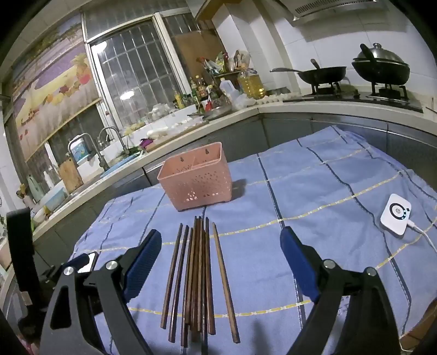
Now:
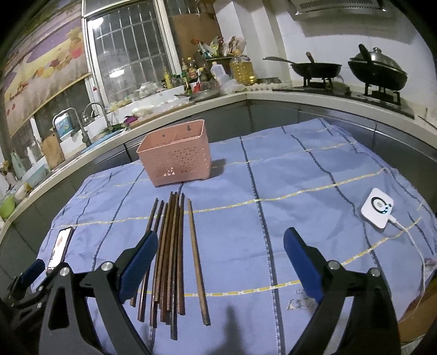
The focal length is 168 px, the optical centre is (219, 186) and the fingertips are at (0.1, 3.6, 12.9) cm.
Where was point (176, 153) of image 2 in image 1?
[197, 178]
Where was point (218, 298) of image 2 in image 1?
[247, 317]
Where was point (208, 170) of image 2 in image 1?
[229, 193]
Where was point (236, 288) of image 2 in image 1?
[263, 307]
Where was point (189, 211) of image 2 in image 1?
[214, 235]
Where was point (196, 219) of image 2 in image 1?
[222, 243]
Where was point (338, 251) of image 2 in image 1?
[361, 264]
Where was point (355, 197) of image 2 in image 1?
[374, 207]
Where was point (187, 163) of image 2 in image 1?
[209, 188]
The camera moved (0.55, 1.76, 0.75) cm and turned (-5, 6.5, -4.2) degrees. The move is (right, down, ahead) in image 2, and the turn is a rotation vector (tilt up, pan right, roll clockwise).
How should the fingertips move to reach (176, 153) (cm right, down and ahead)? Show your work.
In image 1: (197, 178)
Lens distortion: small
Corrected for the turn = (197, 178) rotated by (5, -6.5, 4.2) degrees = (178, 161)
Parallax in y = 161 - 153 = 8 px, too small to triangulate
Estimated depth: about 34.7 cm
Right of the camera: about -9.2 cm
Down from the camera: about -7.2 cm
Offset = (right, down, depth) - fingertips = (-9.2, -7.2, 34.7) - (0.1, 3.6, 12.9) = (-9.3, -10.8, 21.8) cm
Between the fingers? no
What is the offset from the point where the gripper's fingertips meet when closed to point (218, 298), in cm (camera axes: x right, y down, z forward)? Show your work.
In image 1: (247, 317)
Lens distortion: too large to triangulate
Estimated depth: about 17.8 cm
Right of the camera: about -0.1 cm
Down from the camera: about 14.1 cm
Offset = (right, down, depth) - fingertips = (-0.1, 14.1, 17.8) - (0.1, 3.6, 12.9) = (-0.2, 10.5, 4.9) cm
Between the fingers? no
